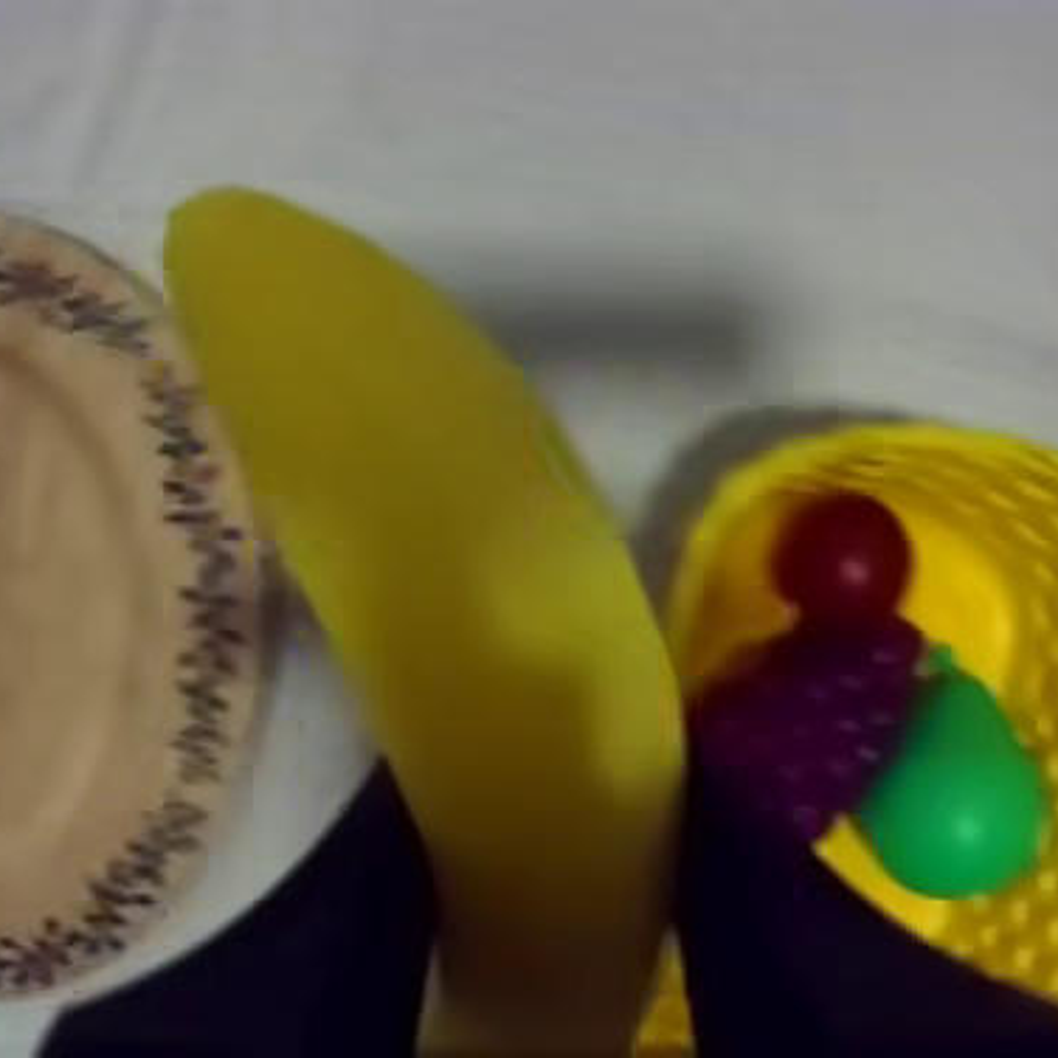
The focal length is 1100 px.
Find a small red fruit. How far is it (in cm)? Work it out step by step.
Location: (845, 555)
Edge pixels: (772, 557), (910, 557)
Size in the image = 910 - 772 = 138 px
True size ~ 4.6 cm
Depth = focal length * true size / size in the image = 1100 * 4.6 / 138 = 36.7 cm
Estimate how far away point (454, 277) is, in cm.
38.6
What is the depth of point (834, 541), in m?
0.35
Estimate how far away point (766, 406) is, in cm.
39.5
